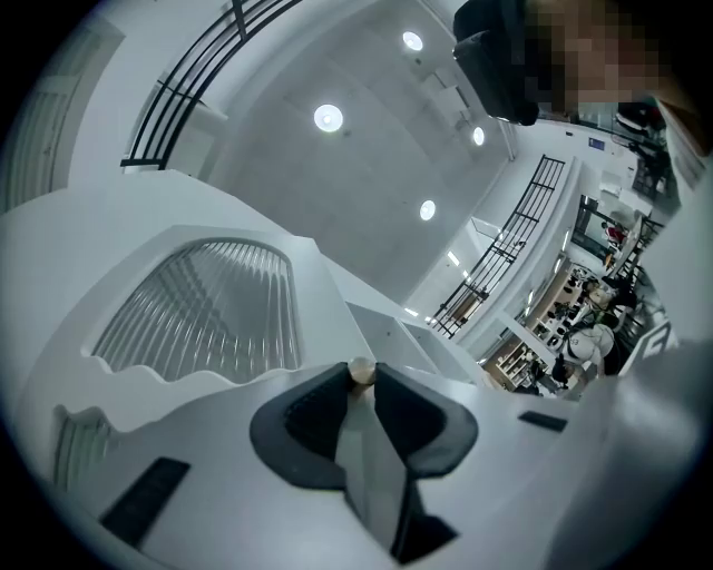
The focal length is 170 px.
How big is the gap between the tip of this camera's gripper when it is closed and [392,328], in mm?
536

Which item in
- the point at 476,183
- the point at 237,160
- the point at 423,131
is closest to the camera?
the point at 237,160

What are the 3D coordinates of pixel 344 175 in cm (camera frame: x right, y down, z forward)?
(-35.7, -280.9, 389.7)

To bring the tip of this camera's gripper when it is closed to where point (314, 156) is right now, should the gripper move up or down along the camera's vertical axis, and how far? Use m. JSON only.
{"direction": "up", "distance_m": 3.123}

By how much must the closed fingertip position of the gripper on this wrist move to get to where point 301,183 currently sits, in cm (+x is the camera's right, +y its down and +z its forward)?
(-141.9, -255.0, 357.1)

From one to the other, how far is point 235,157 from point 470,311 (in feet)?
23.610

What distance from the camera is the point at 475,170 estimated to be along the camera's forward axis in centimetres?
449.9

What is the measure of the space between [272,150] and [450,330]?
667.6 centimetres

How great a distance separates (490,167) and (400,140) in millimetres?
3576

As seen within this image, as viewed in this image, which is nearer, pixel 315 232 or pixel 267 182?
pixel 267 182

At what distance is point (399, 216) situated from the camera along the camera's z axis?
16.297ft

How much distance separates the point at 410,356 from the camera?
524 mm

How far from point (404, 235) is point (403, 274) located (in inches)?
60.69

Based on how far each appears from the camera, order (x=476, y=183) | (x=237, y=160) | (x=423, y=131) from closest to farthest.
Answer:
(x=237, y=160), (x=423, y=131), (x=476, y=183)

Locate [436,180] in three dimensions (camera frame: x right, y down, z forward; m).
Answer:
(2.443, -3.272, 4.574)

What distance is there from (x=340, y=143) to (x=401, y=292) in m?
5.412

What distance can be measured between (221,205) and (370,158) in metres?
4.042

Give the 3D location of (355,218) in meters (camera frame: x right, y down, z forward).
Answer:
(-0.079, -1.894, 4.681)

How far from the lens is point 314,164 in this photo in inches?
138.57

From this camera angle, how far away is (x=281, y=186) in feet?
11.686

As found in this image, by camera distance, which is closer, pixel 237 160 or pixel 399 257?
pixel 237 160

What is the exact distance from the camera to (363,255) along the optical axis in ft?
17.861

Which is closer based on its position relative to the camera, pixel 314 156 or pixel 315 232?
pixel 314 156

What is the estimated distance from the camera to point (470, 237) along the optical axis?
5.862 meters

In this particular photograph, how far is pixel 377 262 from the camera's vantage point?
18.760 ft

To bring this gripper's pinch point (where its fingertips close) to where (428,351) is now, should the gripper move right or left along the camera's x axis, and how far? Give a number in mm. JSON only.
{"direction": "right", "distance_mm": 325}

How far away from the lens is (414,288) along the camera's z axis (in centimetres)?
666.5
